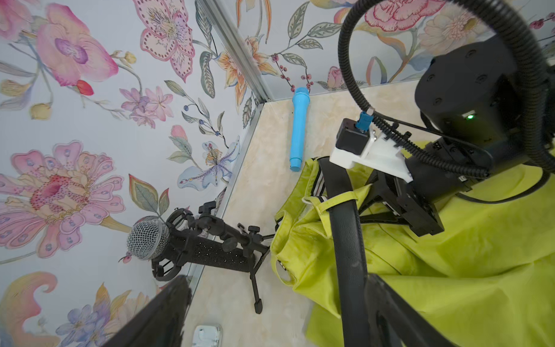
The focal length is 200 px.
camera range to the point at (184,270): 47.1 cm.
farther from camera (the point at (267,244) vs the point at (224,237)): The point at (267,244).
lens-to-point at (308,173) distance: 39.4 cm.
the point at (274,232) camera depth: 43.8 cm.
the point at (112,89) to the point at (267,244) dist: 38.6 cm.
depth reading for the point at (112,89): 34.4 cm.
